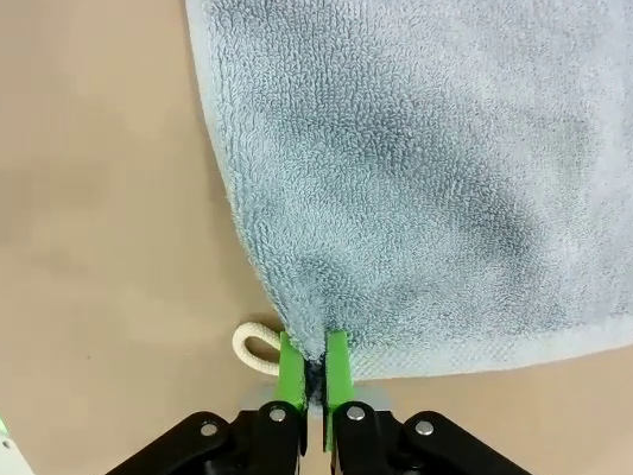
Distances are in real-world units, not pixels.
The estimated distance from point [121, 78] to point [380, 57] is 0.083 metres.
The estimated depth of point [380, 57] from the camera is 0.122 metres.
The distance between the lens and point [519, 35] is 0.120 metres.
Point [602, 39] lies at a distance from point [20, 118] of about 0.213 metres.
